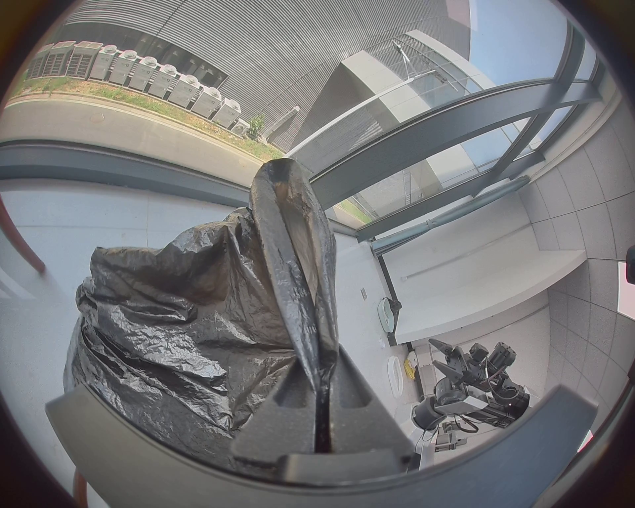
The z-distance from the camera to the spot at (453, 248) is two hundred forty-two centimetres.
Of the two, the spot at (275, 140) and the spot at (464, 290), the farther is the spot at (464, 290).
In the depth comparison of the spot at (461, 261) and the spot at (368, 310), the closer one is the spot at (368, 310).
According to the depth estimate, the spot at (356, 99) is forty-five centimetres from the camera.
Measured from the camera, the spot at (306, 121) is fifty centimetres away.
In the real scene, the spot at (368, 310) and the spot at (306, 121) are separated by one hundred sixty-three centimetres, point to point.
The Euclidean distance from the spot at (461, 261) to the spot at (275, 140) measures three hundred fifteen centimetres.
